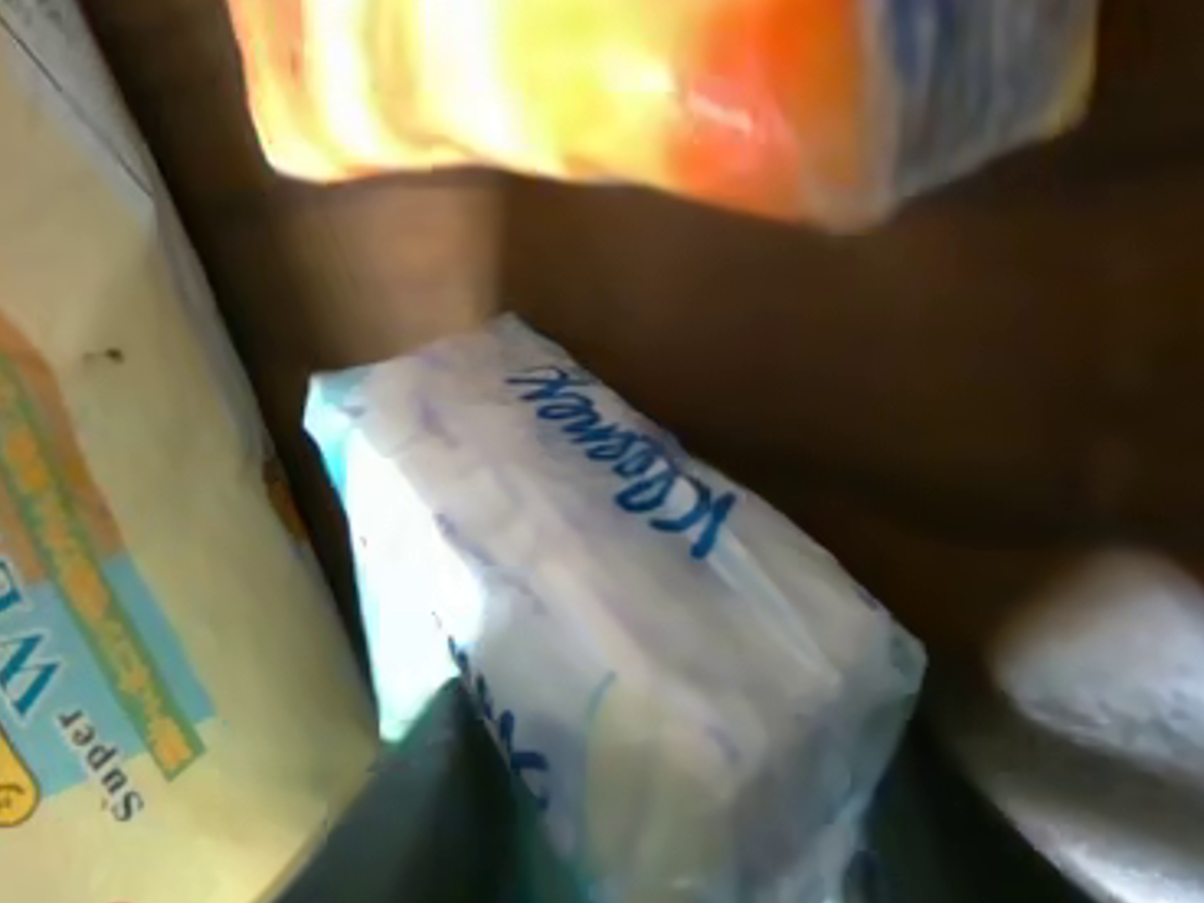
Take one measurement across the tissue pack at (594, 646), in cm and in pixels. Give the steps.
True size ~ 2.8 cm
Endpoints: (494, 748), (747, 491)
Size in the image = sqrt((747 - 494)**2 + (748 - 491)**2) = 361 px
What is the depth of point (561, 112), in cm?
5.5
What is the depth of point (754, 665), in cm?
7.4
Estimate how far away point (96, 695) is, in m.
0.117
